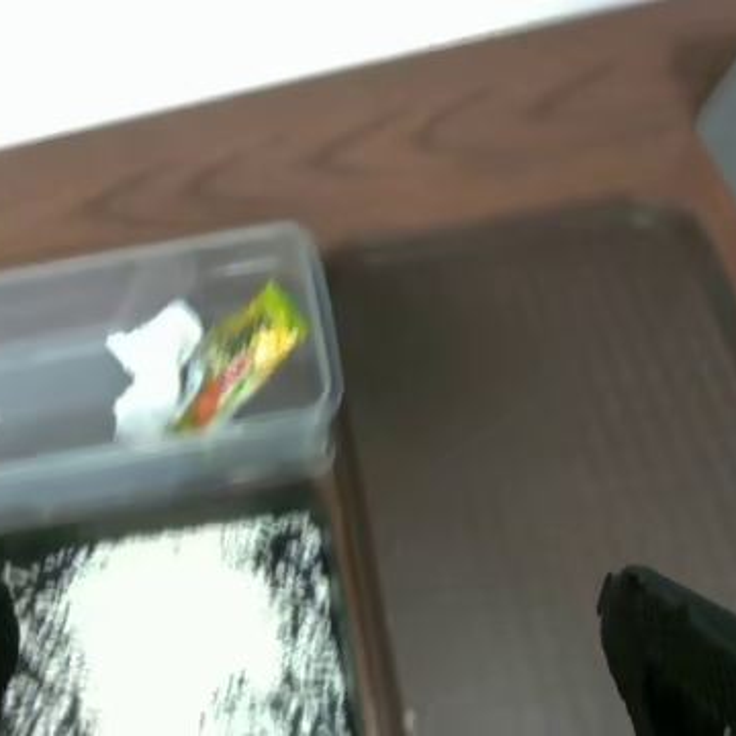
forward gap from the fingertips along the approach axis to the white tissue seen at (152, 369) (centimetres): 34.8
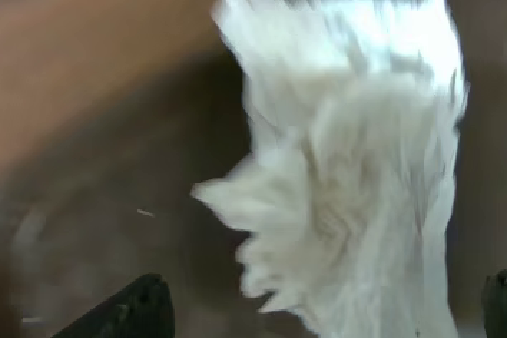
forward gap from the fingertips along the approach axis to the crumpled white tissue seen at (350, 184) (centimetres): 3.8
